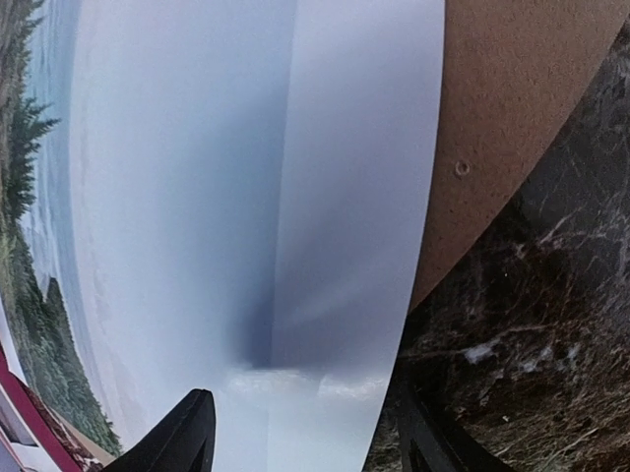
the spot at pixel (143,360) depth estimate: 0.127 metres
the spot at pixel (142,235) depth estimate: 0.109 metres
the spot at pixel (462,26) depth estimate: 0.065 metres
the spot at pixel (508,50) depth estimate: 0.063 metres
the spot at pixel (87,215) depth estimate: 0.118 metres
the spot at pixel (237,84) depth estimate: 0.085 metres
